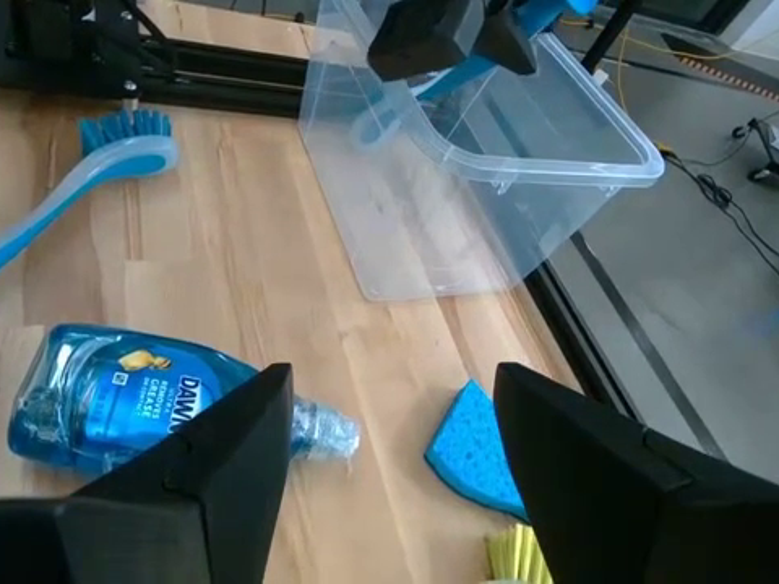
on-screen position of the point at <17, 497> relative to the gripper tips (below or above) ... below
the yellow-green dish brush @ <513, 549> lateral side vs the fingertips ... right
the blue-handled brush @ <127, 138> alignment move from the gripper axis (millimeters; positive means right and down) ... (-171, -28)
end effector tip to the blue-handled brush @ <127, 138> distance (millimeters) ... 338
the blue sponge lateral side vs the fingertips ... right
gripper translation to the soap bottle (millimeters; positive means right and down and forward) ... (-121, +72, +123)
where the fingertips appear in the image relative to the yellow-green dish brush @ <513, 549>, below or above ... above
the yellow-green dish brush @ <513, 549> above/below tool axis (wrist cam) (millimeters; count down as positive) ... +172
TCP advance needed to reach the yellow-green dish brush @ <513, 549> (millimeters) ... 121
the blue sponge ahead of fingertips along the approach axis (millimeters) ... 165
